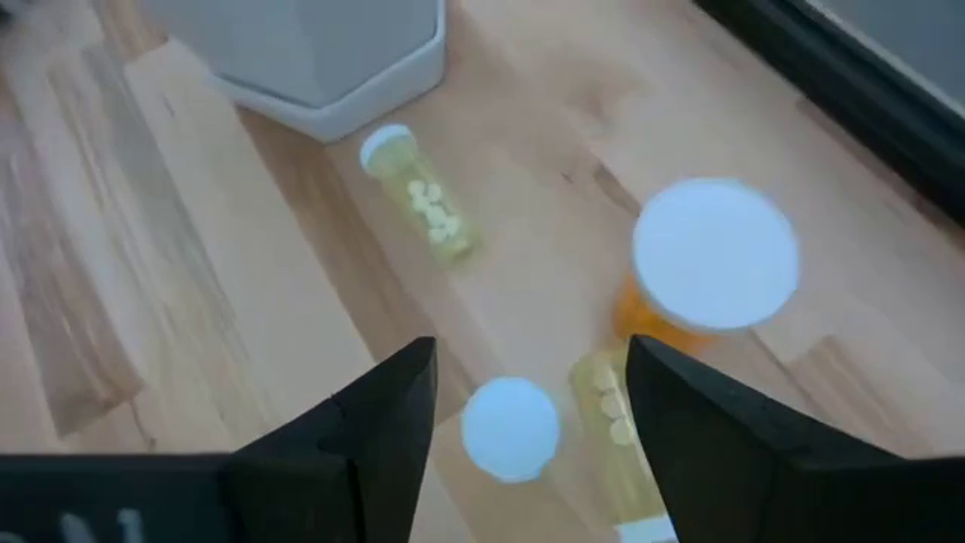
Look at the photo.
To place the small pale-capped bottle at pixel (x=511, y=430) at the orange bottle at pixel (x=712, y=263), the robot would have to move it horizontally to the right in the image.
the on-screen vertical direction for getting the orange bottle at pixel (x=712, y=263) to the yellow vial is down
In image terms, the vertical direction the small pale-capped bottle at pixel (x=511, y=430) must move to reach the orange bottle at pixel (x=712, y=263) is up.
